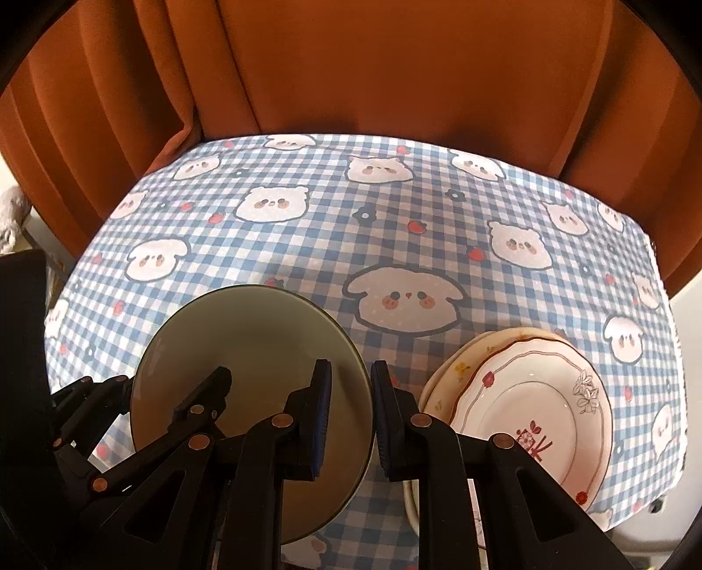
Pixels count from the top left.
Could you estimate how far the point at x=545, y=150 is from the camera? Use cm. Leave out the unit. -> 33.1
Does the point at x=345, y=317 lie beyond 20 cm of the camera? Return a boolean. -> true
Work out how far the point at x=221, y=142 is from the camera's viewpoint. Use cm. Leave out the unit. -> 43.6
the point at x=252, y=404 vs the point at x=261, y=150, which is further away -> point at x=261, y=150
